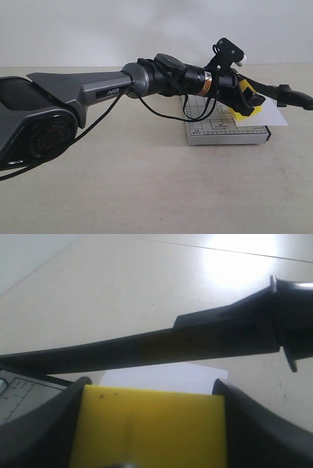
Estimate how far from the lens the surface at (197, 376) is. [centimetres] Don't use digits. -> Twenty-six centimetres
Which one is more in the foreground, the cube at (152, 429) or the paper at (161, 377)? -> The cube
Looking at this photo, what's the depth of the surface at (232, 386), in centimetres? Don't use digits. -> Eleven centimetres
